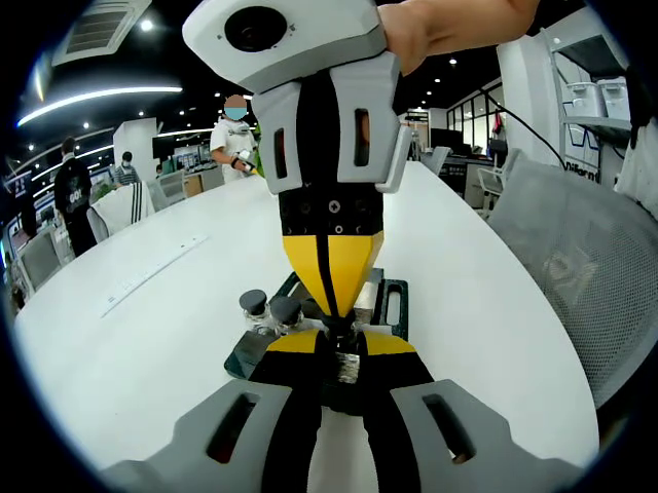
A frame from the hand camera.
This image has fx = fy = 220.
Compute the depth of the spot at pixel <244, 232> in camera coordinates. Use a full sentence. The z-distance from the camera to the spot at pixel <244, 232> is 16.8 inches.
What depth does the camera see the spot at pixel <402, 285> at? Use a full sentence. Relative to the camera, the spot at pixel <402, 285> sits at a depth of 8.9 inches.
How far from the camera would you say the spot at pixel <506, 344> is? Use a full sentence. The distance between the lens and the spot at pixel <506, 344> is 5.2 inches.
